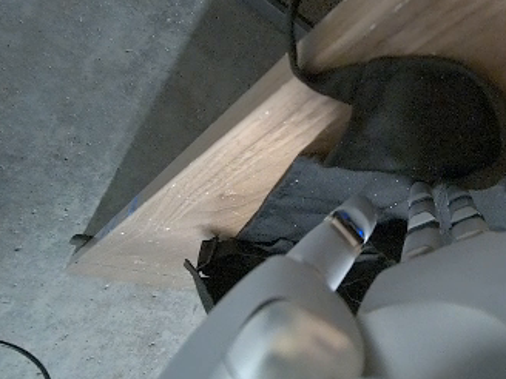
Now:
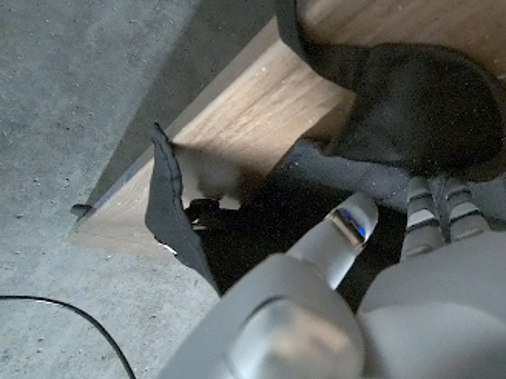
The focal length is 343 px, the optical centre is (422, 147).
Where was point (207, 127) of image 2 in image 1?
[213, 162]
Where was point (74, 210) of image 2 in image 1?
[73, 240]
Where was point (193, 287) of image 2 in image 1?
[192, 312]
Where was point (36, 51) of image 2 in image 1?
[33, 84]
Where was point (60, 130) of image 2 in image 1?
[58, 161]
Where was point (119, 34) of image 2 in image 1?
[115, 64]
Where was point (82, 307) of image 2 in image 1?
[80, 338]
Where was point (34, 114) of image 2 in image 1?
[32, 146]
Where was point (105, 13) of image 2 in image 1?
[102, 44]
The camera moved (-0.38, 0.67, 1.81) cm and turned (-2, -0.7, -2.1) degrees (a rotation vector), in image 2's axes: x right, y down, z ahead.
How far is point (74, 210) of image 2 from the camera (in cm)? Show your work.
Match in image 1: (73, 240)
Lens distortion: small, but non-square pixels can throw off triangulation
Depth by eye ≈ 60.8 cm
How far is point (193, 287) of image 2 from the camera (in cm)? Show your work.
Match in image 1: (192, 312)
Lens distortion: small, but non-square pixels can throw off triangulation
Depth by eye ≈ 89.7 cm
